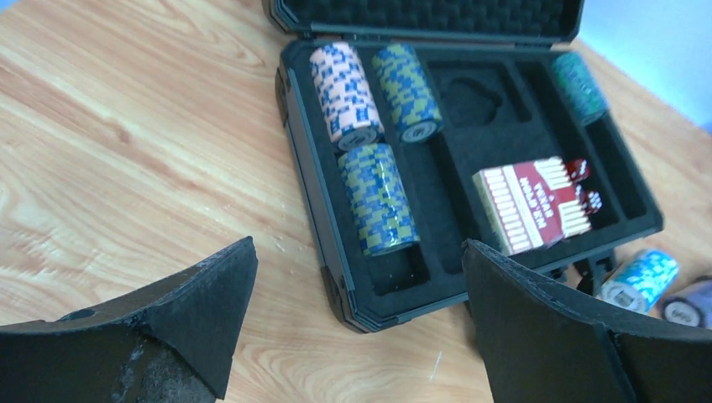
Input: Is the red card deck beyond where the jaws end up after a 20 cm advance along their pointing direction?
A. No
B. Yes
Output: A.
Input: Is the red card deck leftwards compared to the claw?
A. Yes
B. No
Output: B.
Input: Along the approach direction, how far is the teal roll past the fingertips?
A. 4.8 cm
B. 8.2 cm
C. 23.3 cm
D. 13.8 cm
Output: C.
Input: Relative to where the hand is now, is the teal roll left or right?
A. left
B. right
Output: B.
